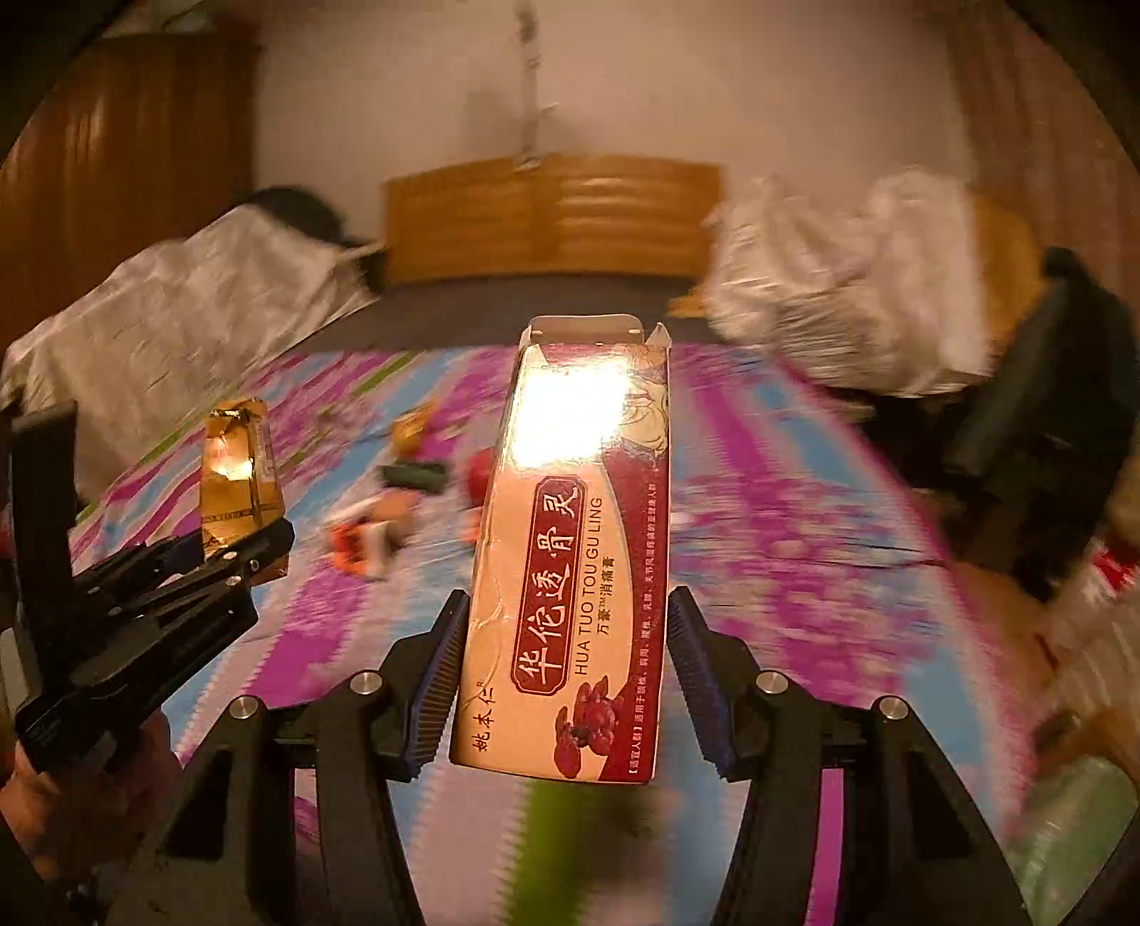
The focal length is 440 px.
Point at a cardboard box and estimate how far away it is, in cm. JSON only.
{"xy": [560, 686], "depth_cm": 10.2}
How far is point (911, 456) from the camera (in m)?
1.229
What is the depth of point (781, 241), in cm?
115.0
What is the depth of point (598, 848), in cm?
19.8
